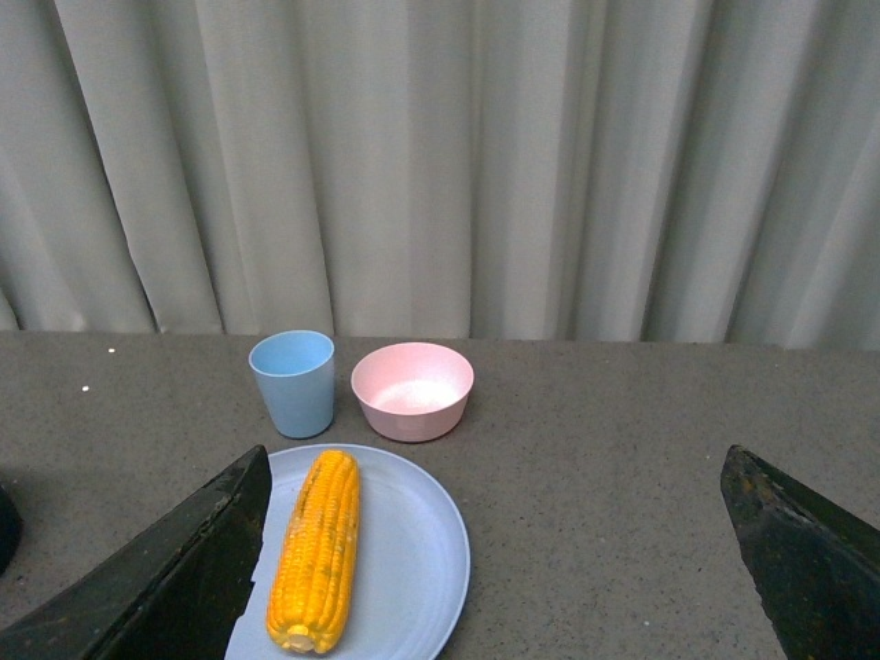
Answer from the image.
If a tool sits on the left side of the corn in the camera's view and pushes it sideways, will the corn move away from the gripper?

no

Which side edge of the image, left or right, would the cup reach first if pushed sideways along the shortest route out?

left

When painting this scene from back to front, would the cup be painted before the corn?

yes

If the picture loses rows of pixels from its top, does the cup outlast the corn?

no

